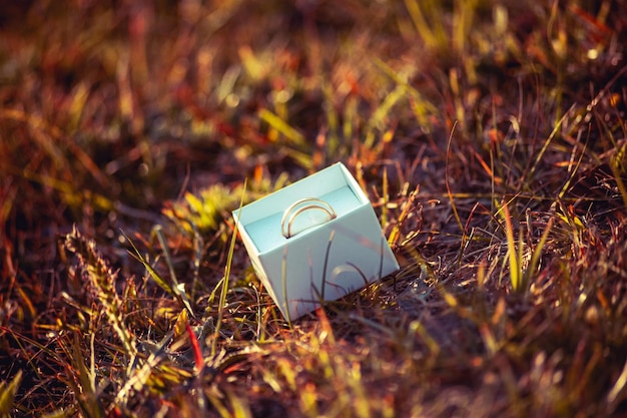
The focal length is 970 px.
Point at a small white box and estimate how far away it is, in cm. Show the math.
Pixel: (316, 242)
Endpoints: (247, 250), (380, 232)
Apparent span = √((380 - 247)² + (250 - 232)²) = 134 px
True span ≈ 5.0 cm
Depth = focal length · true span / apparent span = 970 · 5.0 / 134 = 36.2 cm
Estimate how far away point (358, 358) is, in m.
0.328
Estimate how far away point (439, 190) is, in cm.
43.5
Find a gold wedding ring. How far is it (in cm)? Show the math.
Pixel: (300, 210)
Endpoints: (280, 222), (327, 202)
Apparent span = √((327 - 280)² + (222 - 202)²) = 51 px
True span ≈ 1.9 cm
Depth = focal length · true span / apparent span = 970 · 1.9 / 51 = 36.1 cm
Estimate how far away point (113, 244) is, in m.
0.466
